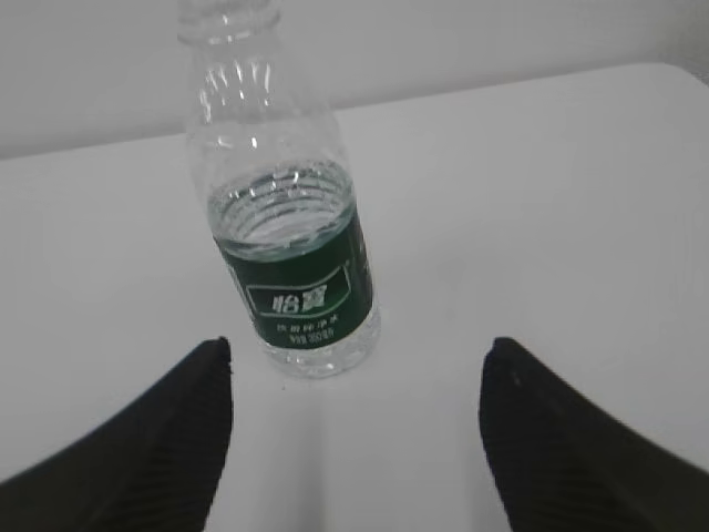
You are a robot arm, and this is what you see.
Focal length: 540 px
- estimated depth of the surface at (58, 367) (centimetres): 28
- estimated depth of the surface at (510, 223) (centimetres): 32
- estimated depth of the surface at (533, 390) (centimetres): 9
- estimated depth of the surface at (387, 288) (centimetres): 29
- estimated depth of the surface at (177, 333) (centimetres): 29
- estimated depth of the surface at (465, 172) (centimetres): 37
